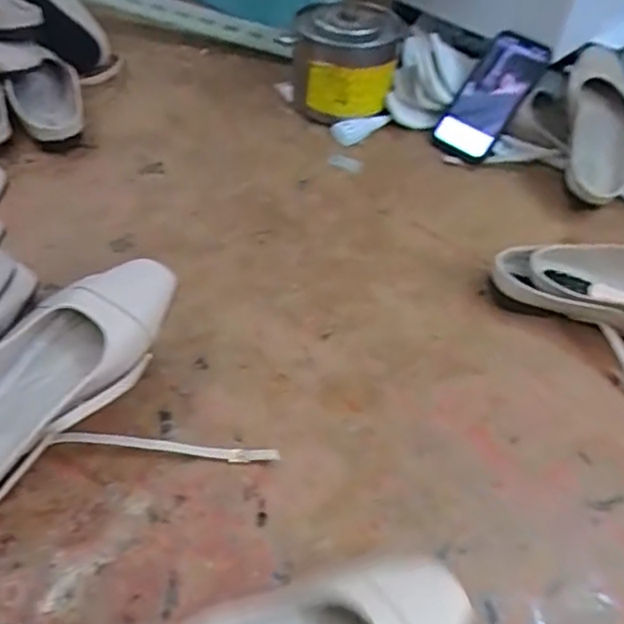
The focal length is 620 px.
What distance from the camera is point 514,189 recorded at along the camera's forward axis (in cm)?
74.6

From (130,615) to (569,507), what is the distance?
1.063 feet

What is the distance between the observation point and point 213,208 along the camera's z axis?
67.4 centimetres

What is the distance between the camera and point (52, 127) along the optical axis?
74.2cm

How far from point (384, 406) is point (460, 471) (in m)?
0.081

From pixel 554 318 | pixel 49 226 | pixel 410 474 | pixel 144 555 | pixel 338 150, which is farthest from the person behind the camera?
pixel 338 150

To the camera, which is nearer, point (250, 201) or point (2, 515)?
point (2, 515)

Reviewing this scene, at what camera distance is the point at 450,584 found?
39.5cm

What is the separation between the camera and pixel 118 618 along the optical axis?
16.11 inches

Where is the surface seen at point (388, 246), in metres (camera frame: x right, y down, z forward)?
(0.081, -0.069, 0.653)

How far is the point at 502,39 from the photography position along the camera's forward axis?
74.9 cm

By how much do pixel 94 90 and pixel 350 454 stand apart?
60.0 centimetres

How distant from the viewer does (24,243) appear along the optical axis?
25.11 inches

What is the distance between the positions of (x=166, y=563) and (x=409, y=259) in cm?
37.0

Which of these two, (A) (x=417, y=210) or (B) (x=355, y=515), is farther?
(A) (x=417, y=210)

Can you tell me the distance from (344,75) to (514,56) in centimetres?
20.9

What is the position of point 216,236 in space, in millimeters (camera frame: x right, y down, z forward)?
(-102, -81, 660)

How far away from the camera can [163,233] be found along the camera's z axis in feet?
2.154

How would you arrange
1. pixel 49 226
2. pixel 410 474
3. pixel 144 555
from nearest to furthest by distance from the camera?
pixel 144 555 < pixel 410 474 < pixel 49 226

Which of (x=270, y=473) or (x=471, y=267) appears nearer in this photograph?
(x=270, y=473)

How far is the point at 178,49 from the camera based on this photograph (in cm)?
92.1

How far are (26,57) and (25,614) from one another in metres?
0.654

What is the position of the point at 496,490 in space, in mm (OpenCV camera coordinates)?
(142, 137, 477)
